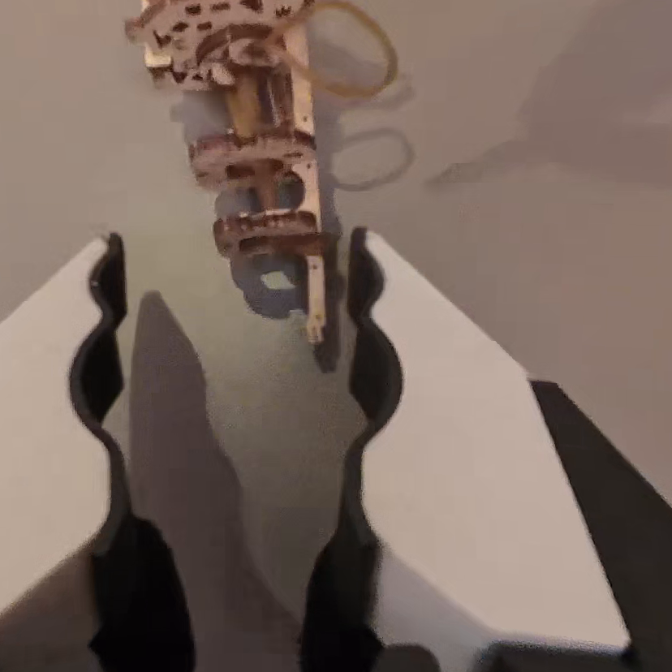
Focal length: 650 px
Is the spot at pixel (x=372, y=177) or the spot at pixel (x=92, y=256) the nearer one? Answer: the spot at pixel (x=92, y=256)
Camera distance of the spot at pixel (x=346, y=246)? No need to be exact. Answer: 17cm
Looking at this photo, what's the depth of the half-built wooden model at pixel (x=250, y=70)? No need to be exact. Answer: 14cm
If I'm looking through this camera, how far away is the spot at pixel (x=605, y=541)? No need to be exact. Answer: 8cm
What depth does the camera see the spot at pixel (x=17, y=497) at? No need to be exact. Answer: 7cm
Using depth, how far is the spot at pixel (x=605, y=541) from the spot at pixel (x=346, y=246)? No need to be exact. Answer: 10cm
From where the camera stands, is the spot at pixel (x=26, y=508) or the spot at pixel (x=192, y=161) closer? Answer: the spot at pixel (x=26, y=508)
